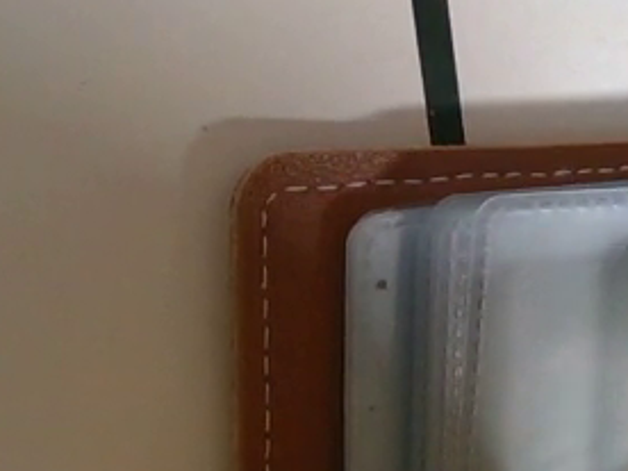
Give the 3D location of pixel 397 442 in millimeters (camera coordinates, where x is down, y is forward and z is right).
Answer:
(20, 88, 8)

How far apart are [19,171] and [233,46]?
22mm

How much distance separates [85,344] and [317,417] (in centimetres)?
2.3

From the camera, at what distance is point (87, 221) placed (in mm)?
84

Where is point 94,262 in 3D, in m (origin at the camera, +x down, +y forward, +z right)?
(0.002, 0.085, -0.020)

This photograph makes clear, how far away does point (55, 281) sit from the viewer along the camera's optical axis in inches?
3.31

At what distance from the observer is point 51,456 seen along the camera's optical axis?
0.288ft

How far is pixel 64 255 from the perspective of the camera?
8.4 centimetres

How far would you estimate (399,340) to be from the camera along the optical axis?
86 mm

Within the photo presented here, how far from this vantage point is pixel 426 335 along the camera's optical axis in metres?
0.09

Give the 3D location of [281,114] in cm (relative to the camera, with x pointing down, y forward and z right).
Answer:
(-1.2, 8.7, -0.3)

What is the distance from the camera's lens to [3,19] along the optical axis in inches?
3.05

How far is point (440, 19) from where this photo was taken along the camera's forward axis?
0.09m

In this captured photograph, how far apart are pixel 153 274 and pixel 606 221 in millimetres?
44

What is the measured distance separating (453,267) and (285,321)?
0.056ft

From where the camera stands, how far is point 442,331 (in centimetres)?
8.4

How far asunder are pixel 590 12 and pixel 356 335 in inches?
1.73
